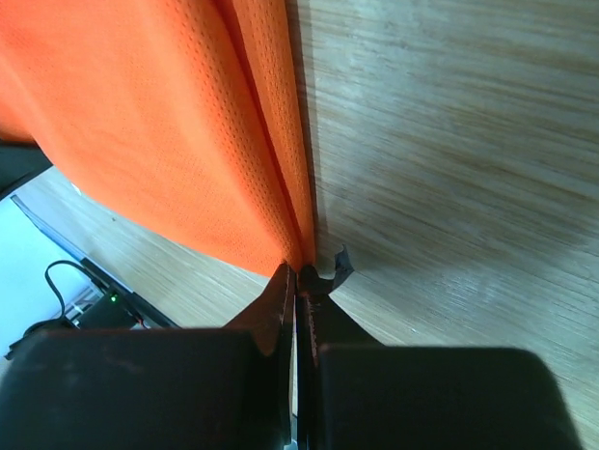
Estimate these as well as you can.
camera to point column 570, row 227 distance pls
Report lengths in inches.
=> 2.9 inches.
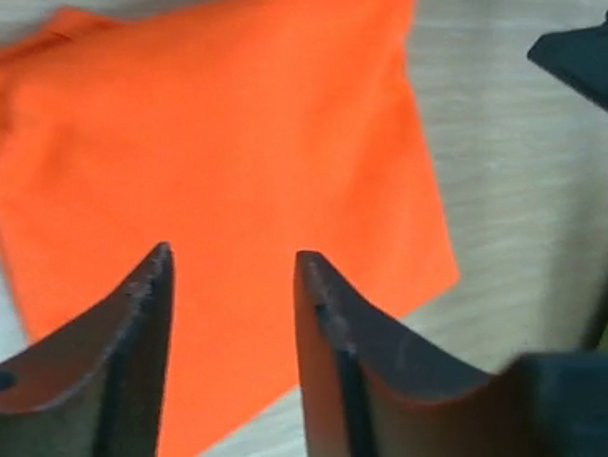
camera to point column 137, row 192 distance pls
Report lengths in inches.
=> 10.2 inches.
